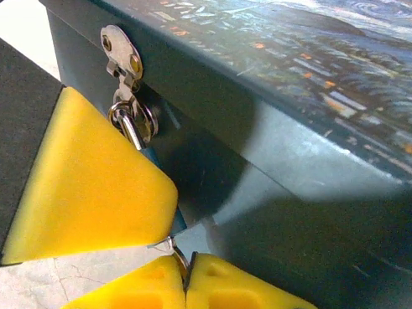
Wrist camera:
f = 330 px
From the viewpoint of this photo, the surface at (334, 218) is 0.054 metres away.
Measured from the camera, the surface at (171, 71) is 0.077 metres away.
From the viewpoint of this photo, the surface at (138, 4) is 0.091 metres away.
